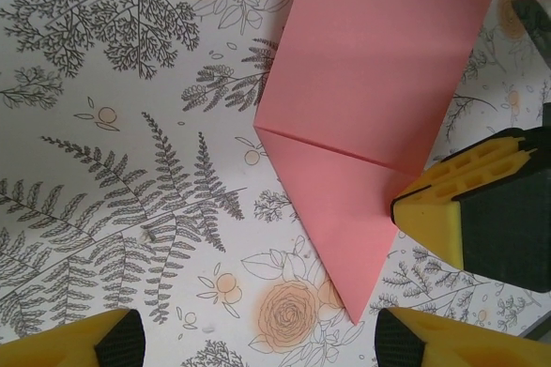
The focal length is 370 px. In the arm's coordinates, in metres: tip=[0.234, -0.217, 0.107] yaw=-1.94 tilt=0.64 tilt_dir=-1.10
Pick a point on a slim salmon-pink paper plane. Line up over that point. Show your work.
Slim salmon-pink paper plane: pixel (378, 39)
Where the gripper would land: (174, 264)
Error right in the image ≈ 0.096 m
Error up in the image ≈ 0.110 m
Image right, in the arm's axes = (cos(yaw), sin(yaw)) = (cos(-1.94), sin(-1.94)) = (-0.361, -0.933)
Image up, in the arm's axes = (-sin(yaw), cos(yaw)) = (0.933, -0.361)
Move = error right × image right + error up × image up = 0.096 × (-0.361, -0.933) + 0.110 × (0.933, -0.361) = (0.068, -0.129) m
Target = tip + move = (0.234, -0.217) + (0.068, -0.129) = (0.302, -0.346) m
Distance to move = √(0.068² + (-0.129)²) = 0.146 m
Lined up before the move (within 0.02 m)? 0.146 ≥ 0.02, so no
